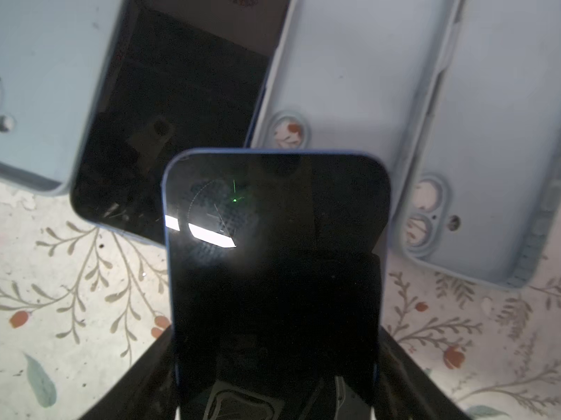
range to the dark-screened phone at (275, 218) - 7 centimeters
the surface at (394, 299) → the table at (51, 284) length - 18 centimeters
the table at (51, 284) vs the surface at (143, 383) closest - the surface at (143, 383)
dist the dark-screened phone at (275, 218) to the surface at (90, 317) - 12 centimeters
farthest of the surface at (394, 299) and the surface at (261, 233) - the surface at (394, 299)
